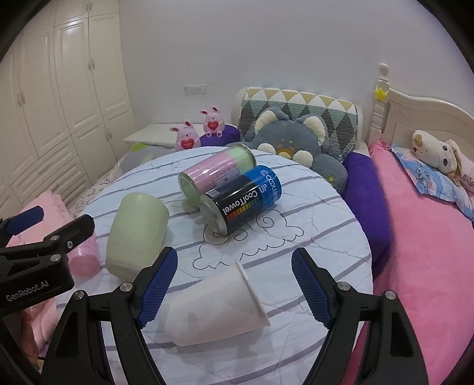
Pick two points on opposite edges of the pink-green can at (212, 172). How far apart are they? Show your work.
Physical span ≈ 14.1 cm
Endpoints: (183, 193), (248, 148)
Span in pixels = sqrt((248 - 183)^2 + (193 - 148)^2) = 79 px
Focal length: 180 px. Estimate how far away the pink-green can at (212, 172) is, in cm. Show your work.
Distance from the camera = focal length * physical span / span in pixels = 180 * 14.1 / 79 = 32.1 cm
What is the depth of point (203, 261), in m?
0.226
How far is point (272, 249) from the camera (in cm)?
23.2
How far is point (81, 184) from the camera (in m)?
1.348
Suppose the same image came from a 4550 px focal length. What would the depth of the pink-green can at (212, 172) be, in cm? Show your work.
Distance from the camera = focal length * physical span / span in pixels = 4550 * 14.1 / 79 = 812.1 cm
